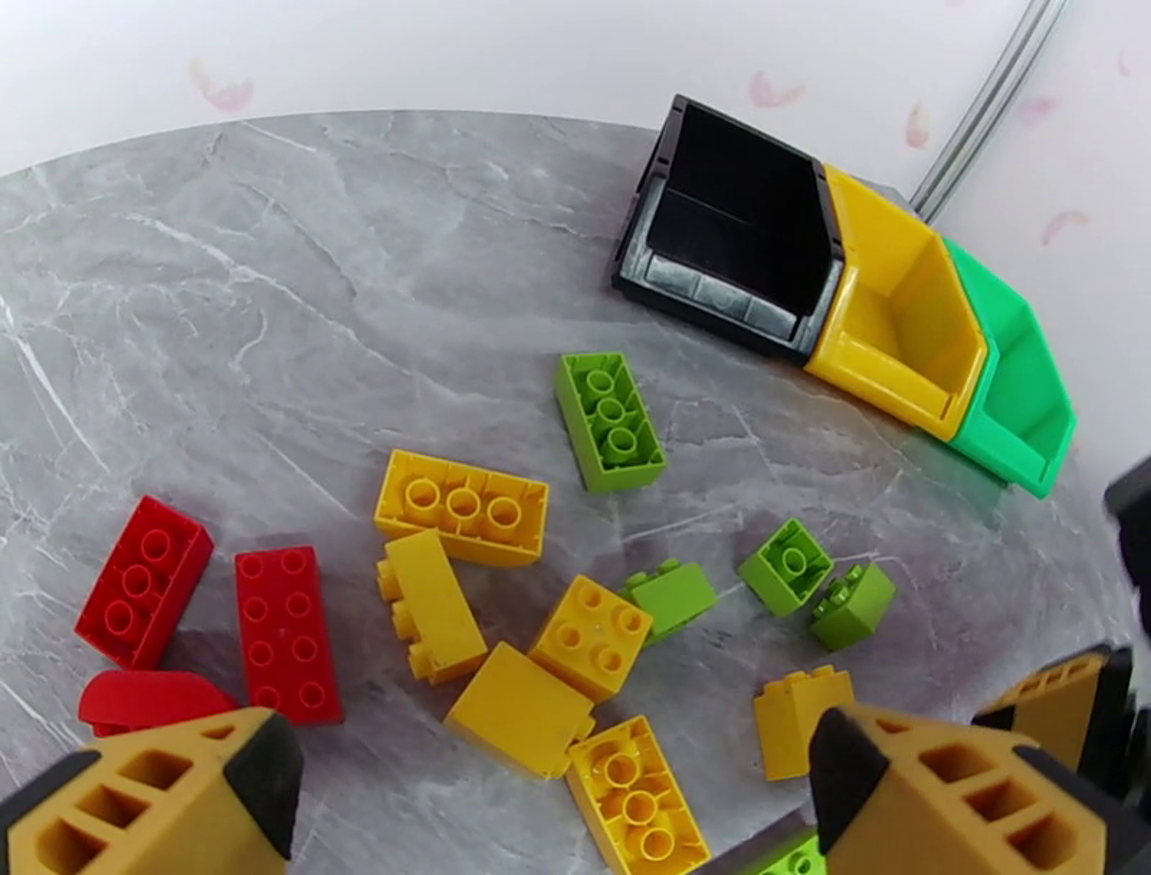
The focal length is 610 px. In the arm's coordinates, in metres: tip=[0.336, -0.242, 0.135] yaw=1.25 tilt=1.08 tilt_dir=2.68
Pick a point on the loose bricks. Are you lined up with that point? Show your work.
Loose bricks: at (462, 504)
Going straight down, the gripper lands at: (474, 775)
Gap right in the picture ≈ -0.012 m
Gap up in the picture ≈ 0.102 m
Picture right, in the arm's axes = (cos(yaw), sin(yaw)) = (cos(1.25), sin(1.25)) = (0.315, 0.949)
Picture up, in the arm's axes = (-sin(yaw), cos(yaw)) = (-0.949, 0.315)
Move = gap right × picture right + gap up × picture up = -0.012 × (0.315, 0.949) + 0.102 × (-0.949, 0.315) = (-0.101, 0.021) m
Target = tip + move = (0.336, -0.242) + (-0.101, 0.021) = (0.235, -0.221) m
Length of the move = √((-0.101)² + 0.021²) = 0.103 m
Lined up (within 0.02 m)? 0.103 ≥ 0.02, so no
